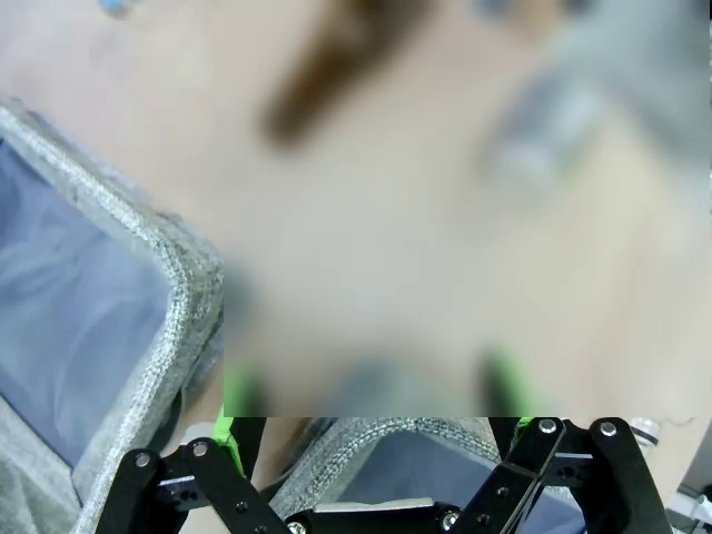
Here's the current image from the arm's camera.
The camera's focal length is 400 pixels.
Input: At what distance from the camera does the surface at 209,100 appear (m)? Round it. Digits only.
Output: 0.25
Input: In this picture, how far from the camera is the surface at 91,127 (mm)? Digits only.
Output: 241
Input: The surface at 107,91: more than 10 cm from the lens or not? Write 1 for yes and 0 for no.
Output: 1
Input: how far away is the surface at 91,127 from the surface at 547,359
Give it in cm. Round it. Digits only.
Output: 38
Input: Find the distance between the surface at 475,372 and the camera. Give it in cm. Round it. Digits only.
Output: 26
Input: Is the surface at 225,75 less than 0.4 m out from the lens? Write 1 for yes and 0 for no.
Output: 1
